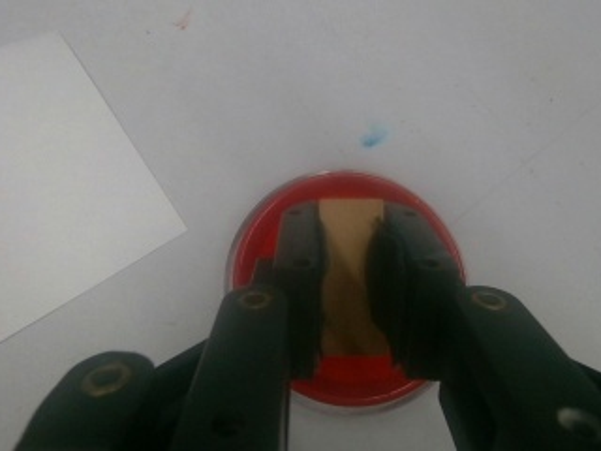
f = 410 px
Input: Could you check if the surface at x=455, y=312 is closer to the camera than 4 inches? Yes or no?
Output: Yes
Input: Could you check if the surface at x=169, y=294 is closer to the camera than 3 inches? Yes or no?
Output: No
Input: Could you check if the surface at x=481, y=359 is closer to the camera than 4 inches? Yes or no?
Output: Yes
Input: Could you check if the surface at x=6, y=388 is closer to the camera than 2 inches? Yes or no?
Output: No
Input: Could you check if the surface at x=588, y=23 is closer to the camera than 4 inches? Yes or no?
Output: No
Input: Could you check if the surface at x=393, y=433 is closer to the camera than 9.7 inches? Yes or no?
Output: Yes
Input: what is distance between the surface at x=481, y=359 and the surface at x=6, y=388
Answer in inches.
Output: Roughly 5 inches
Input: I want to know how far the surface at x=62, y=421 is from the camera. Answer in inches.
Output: Roughly 2 inches
